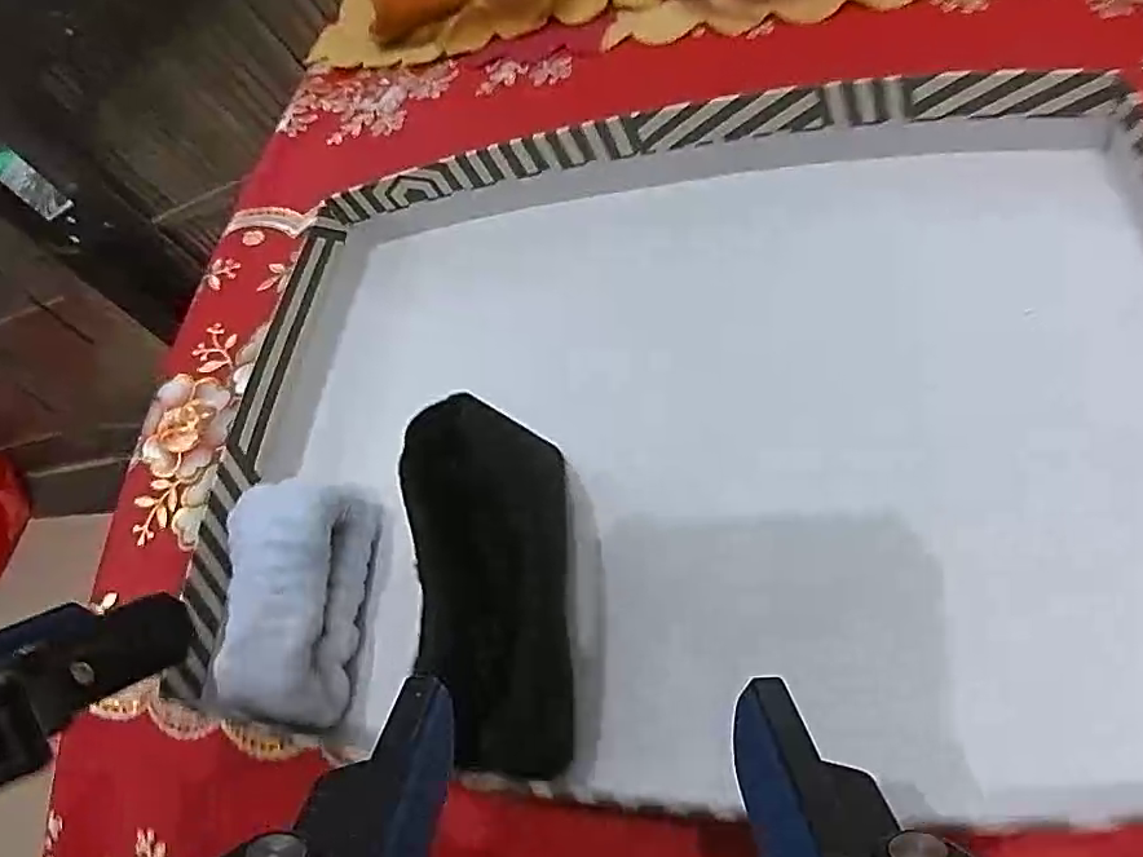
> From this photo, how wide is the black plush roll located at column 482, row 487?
Best guess: 4.0 cm.
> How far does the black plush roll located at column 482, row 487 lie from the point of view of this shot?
Estimated at 21.4 cm.
